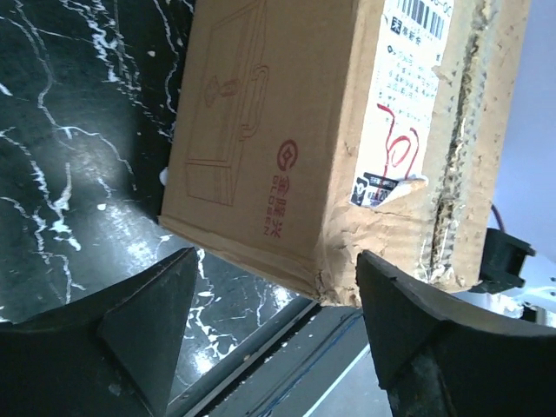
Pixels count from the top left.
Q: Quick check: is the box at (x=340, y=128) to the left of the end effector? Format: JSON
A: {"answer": false}
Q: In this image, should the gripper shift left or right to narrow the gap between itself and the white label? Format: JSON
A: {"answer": "right"}
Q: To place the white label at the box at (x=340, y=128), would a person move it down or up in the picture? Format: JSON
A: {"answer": "down"}
